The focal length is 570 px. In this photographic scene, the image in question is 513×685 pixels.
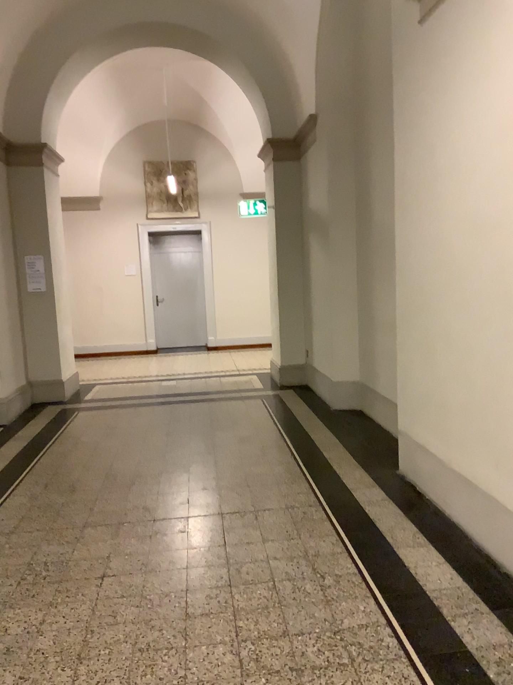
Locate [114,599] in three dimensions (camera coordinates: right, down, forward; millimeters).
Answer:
(-616, 1158, 2498)

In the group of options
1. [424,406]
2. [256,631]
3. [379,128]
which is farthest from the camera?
[379,128]

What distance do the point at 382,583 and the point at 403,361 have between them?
163 cm

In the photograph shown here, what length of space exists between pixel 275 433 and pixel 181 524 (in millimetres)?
1790

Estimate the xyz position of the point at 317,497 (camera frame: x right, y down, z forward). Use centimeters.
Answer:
(39, 100, 352)

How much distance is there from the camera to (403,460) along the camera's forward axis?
12.5ft

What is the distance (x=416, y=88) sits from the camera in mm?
3387

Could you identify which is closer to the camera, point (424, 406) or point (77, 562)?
point (77, 562)

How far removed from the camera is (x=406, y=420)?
387cm

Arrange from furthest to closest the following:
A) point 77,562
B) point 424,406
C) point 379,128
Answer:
point 379,128, point 424,406, point 77,562

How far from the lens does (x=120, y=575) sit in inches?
106

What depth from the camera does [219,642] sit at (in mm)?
2195

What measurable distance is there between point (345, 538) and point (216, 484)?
1.10m

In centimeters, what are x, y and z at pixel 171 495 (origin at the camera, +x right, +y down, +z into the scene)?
(-54, 102, 364)

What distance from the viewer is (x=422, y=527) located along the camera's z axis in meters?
3.05

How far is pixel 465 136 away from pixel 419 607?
2170mm

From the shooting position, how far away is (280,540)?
298 cm

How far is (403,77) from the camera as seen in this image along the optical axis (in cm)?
365

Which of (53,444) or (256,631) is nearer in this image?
(256,631)

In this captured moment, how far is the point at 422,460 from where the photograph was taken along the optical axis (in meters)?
3.62

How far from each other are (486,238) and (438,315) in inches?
28.2

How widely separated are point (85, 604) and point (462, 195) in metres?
2.61

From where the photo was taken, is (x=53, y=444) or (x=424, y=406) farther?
(x=53, y=444)
